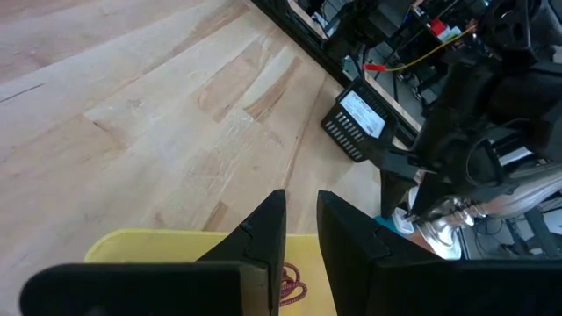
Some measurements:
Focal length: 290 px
[request] Camera-wise, pixel x=233, y=36 or pixel x=407, y=97, which is closer?
[reply] pixel x=233, y=36
[request] How far away does pixel x=251, y=133 sit from the point where this was shot?
[reply] 34.3 cm
[request] Is the distance from the camera to pixel x=245, y=88 greater than the distance to pixel x=176, y=151? (Y/N)
[reply] Y
[request] depth from camera for pixel x=120, y=76
[reply] 26.9 cm
[request] please estimate depth for pixel x=557, y=147
[reply] 24.4 cm
